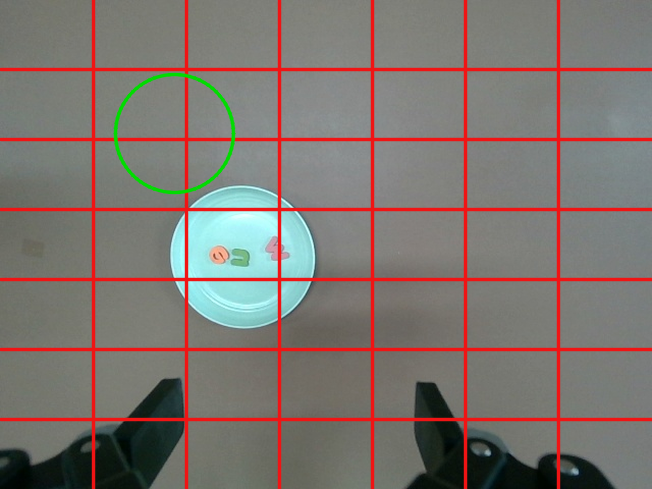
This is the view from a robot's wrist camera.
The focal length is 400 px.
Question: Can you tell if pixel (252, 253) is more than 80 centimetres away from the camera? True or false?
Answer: False.

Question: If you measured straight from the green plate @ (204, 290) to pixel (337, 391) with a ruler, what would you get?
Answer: Roughly 24.6 centimetres in a straight line.

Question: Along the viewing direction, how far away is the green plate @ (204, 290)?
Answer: 55.9 centimetres or so.

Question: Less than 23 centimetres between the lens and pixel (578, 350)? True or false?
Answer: False.

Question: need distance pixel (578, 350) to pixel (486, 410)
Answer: Just about 16.0 centimetres.

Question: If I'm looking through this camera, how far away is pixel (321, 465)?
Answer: Roughly 60.0 centimetres.

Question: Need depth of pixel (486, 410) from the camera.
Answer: Close to 58.5 centimetres.

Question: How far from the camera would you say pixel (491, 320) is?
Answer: About 57.1 centimetres.

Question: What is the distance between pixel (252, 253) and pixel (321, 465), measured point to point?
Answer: The distance is about 34.2 centimetres.

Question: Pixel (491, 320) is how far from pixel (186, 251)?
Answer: I'd say 44.7 centimetres.

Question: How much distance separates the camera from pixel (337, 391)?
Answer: I'd estimate 58.6 centimetres.

